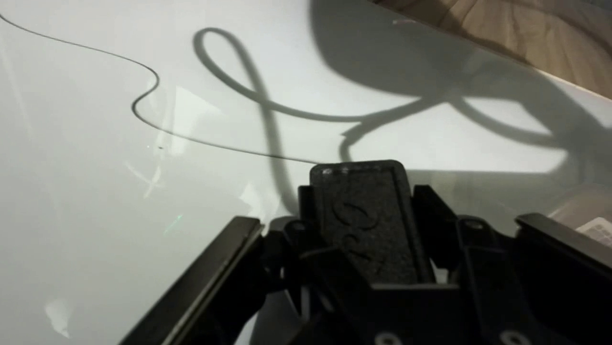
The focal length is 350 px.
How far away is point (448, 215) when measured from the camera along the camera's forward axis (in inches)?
5.35

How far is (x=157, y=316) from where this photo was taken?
8.2 centimetres

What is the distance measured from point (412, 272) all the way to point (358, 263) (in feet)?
0.07

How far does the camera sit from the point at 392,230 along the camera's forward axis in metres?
0.15

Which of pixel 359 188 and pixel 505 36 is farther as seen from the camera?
pixel 505 36

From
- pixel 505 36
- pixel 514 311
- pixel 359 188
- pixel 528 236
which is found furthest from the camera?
pixel 505 36

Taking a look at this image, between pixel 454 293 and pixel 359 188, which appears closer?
pixel 454 293

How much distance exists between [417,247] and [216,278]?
0.288 feet

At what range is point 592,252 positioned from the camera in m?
0.11

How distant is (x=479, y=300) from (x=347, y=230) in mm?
76

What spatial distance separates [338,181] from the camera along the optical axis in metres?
0.17

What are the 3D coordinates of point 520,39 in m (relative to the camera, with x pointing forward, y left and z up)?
(0.595, -0.366, 0.226)

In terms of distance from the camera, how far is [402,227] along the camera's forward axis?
0.505 feet

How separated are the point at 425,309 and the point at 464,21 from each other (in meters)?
0.64

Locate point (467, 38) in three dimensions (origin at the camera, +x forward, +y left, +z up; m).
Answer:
(0.548, -0.253, 0.210)

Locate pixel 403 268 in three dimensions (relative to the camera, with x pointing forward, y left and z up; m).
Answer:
(0.143, -0.040, -0.039)

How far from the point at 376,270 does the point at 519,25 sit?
696 mm

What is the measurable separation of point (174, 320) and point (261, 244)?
40 millimetres

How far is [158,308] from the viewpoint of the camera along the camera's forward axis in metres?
0.09

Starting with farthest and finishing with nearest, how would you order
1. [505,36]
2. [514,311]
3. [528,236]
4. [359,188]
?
1. [505,36]
2. [359,188]
3. [528,236]
4. [514,311]

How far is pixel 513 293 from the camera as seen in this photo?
8.5 centimetres

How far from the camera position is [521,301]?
82mm

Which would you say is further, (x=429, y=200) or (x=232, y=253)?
(x=429, y=200)
